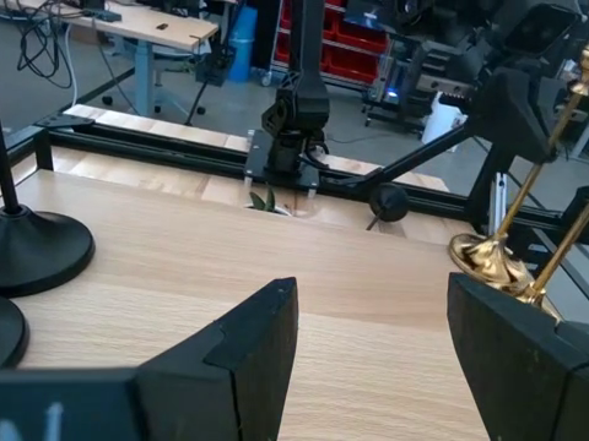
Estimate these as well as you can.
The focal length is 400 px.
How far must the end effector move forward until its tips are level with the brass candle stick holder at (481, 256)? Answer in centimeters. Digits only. 20.6
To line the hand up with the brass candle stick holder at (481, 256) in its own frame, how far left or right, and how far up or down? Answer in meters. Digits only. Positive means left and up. -0.107, -0.083
